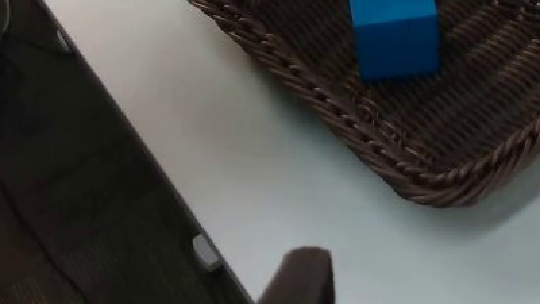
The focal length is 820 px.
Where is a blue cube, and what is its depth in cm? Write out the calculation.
Position in the image: (394, 18)
Endpoints: (352, 26), (437, 14)
Span in the image = sqrt((437 - 352)**2 + (26 - 14)**2) = 86 px
Actual span ~ 4.9 cm
Distance = focal length * actual span / span in the image = 820 * 4.9 / 86 = 46.7 cm
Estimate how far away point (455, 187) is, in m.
0.401
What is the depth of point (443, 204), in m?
0.403
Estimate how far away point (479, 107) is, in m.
0.491
